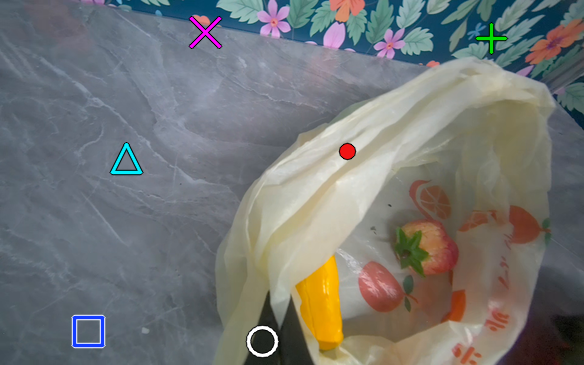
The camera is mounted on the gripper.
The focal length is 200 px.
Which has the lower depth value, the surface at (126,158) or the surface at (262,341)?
the surface at (262,341)

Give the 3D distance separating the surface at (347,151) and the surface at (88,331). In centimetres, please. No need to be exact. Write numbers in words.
twenty-one centimetres

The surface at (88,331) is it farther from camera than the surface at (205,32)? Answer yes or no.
no

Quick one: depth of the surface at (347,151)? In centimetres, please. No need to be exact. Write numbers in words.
eleven centimetres

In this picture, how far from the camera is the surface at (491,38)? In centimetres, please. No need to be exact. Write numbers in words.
forty-three centimetres

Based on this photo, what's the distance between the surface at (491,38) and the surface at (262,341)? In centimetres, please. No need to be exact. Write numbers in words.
sixty-seven centimetres

